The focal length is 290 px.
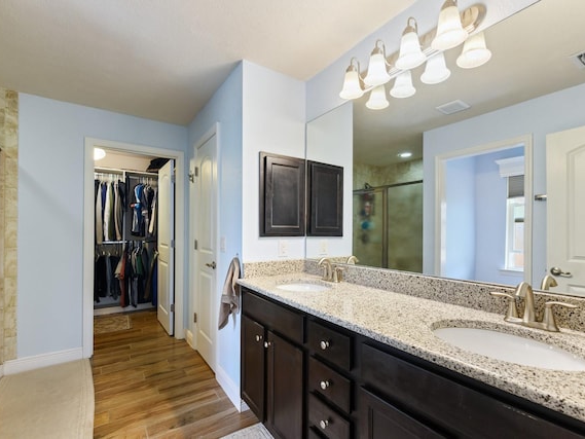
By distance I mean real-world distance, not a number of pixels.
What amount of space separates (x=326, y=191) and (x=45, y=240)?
2.48m

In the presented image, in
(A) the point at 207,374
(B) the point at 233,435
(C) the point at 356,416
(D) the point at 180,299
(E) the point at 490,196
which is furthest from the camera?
(D) the point at 180,299

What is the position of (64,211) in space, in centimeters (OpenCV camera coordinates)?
(-206, -7, 264)

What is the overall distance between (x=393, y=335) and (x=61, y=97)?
10.4 feet

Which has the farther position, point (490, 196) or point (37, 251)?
point (37, 251)

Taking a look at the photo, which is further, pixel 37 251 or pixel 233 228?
pixel 37 251

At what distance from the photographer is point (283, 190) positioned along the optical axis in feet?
6.92

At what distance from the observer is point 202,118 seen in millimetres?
2776

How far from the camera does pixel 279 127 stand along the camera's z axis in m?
2.11

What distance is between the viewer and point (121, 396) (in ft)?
6.81

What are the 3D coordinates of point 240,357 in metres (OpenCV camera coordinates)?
(-0.35, 0.93, 1.94)

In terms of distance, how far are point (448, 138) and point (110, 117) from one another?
299cm

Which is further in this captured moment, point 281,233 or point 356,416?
point 281,233

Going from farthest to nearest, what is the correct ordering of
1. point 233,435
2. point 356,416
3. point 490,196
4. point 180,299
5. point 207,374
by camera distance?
point 180,299, point 207,374, point 233,435, point 490,196, point 356,416

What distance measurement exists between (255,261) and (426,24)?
1654 mm

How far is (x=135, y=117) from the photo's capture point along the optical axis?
9.74 feet

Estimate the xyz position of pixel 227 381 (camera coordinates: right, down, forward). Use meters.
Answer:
(-0.47, 1.19, 2.11)

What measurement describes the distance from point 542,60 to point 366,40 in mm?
935

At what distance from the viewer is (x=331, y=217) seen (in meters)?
2.12

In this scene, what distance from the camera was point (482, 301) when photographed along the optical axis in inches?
46.2

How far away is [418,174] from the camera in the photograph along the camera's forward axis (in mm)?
1531

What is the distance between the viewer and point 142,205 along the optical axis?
4.15 m

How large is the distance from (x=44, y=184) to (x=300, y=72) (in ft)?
7.88
